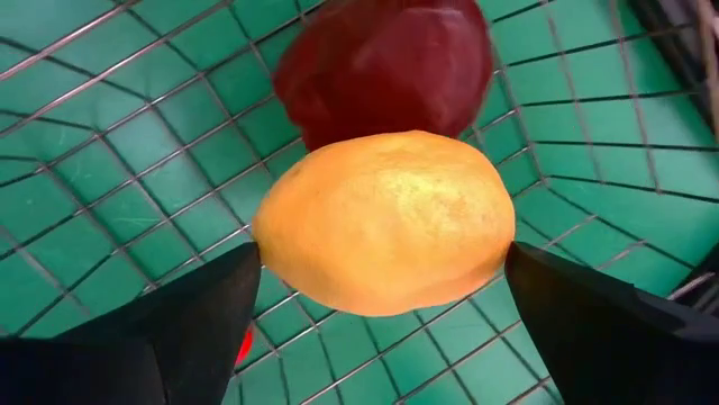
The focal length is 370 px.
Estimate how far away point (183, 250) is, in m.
0.197
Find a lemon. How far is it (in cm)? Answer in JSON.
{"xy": [383, 221], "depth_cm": 9.5}
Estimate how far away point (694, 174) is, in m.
0.258
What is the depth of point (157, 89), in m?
0.175
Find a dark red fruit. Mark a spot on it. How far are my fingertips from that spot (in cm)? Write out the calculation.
Where the fingertips would meet: pixel (392, 263), depth: about 10.9 cm
Dark red fruit: pixel (382, 68), depth: about 12.8 cm
Forward = object depth - fingertip depth = 12.8 - 10.9 = 1.9 cm
Right of the fingertips: about -0.2 cm
Down from the fingertips: about -6.5 cm
Straight-line distance = sqrt(forward^2 + right^2 + down^2) = sqrt(1.9^2 + (-0.2)^2 + (-6.5)^2) = 6.8 cm
